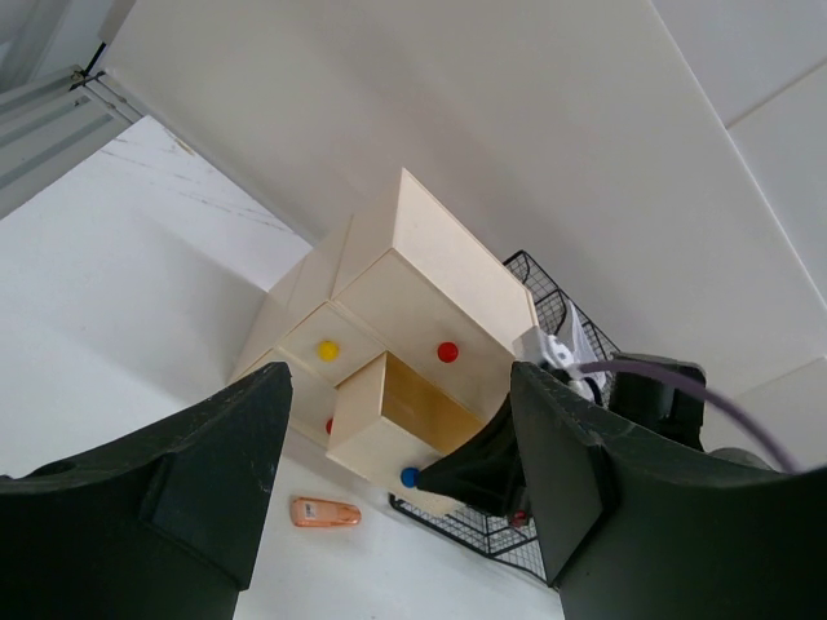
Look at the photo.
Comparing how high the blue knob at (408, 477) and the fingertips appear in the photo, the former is lower.
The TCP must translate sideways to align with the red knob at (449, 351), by 36 millimeters right.
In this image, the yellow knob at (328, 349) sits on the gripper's left.
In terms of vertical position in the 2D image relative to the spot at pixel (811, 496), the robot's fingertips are further up.
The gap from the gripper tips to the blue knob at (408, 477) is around 335 millimeters.
